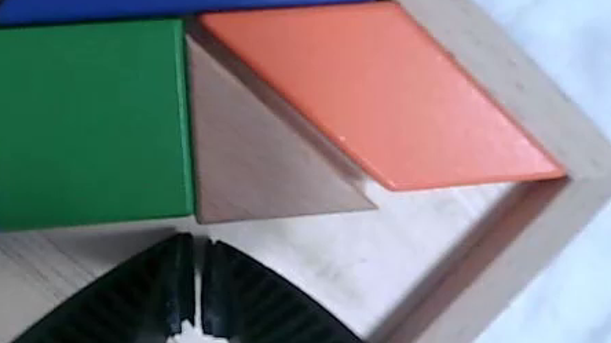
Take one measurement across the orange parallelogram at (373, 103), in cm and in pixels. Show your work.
Real size ≈ 2.6 cm
Edge pixels: (337, 145), (431, 39)
Apparent size = sqrt((431 - 337)^2 + (145 - 39)^2) = 142 px
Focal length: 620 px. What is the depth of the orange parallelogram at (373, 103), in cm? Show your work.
Distance = focal length * real size / apparent size = 620 * 2.6 / 142 = 11.4 cm
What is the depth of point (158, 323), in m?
0.11
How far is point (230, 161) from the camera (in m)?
0.11
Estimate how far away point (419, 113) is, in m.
0.12
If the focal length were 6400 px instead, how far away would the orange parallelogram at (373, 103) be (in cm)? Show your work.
Distance = focal length * real size / apparent size = 6400 * 2.6 / 142 = 117.2 cm
